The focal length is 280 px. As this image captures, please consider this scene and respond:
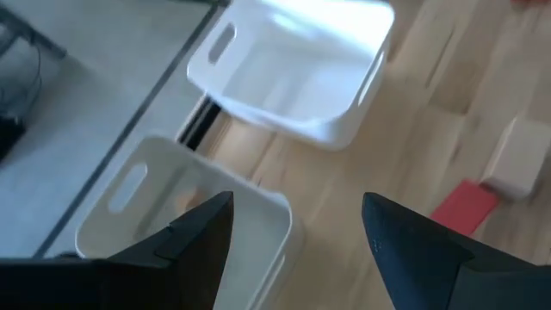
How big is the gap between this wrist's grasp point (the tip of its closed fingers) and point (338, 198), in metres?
0.186

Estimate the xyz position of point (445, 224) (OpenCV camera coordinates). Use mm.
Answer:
(142, 56, 234)

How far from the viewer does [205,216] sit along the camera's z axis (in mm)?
81

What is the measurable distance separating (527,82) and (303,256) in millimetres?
279

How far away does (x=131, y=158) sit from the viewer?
0.295m

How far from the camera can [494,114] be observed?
0.886 feet

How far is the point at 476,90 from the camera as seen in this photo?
0.284m

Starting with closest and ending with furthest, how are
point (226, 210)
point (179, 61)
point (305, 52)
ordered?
point (226, 210) < point (305, 52) < point (179, 61)

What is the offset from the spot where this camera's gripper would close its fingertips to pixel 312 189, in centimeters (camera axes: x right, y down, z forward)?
(2.7, 1.4, 19.0)

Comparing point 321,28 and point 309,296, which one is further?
point 321,28

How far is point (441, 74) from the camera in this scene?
0.998 feet

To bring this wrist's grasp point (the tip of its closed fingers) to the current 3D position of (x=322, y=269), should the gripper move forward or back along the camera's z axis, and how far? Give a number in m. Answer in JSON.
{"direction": "forward", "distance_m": 0.155}

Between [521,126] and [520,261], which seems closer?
[520,261]

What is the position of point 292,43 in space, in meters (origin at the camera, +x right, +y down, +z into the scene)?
(0.020, -0.155, 0.378)

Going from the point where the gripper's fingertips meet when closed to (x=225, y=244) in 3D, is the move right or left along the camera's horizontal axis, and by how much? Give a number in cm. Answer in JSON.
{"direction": "left", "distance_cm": 2.7}

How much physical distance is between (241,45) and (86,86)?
2.374 m

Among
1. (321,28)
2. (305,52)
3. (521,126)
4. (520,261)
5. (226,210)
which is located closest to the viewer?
(520,261)

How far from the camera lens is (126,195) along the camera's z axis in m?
0.317

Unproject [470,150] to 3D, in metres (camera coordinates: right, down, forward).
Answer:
(0.185, -0.007, 0.264)

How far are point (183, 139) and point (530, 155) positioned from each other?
35.7cm

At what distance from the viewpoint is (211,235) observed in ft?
0.255

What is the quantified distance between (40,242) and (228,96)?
6.570 feet

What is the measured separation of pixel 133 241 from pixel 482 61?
1.445 feet

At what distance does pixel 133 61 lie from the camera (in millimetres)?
2110

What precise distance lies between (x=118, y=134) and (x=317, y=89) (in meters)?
1.853

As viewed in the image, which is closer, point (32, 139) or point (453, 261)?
point (453, 261)

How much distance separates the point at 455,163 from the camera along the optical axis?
26.4 cm
